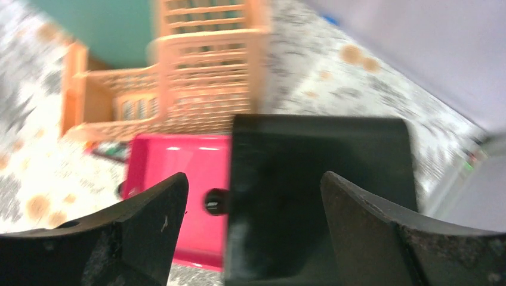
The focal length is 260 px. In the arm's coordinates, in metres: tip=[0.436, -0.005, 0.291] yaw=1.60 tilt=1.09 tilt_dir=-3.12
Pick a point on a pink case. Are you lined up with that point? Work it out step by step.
Pink case: pixel (166, 155)
Going straight down, the gripper lands at: (254, 187)
Error right in the picture ≈ -0.137 m
Error up in the picture ≈ 0.057 m
Picture right, in the arm's axes = (cos(yaw), sin(yaw)) = (cos(1.60), sin(1.60)) = (-0.029, 1.000)
Picture up, in the arm's axes = (-sin(yaw), cos(yaw)) = (-1.000, -0.029)
Move = error right × picture right + error up × picture up = -0.137 × (-0.029, 1.000) + 0.057 × (-1.000, -0.029) = (-0.053, -0.139) m
New position = tip + move = (0.436, -0.005) + (-0.053, -0.139) = (0.383, -0.144) m
Length of the move = √((-0.053)² + (-0.139)²) = 0.149 m
Lined up (within 0.02 m)? 0.149 ≥ 0.02, so no
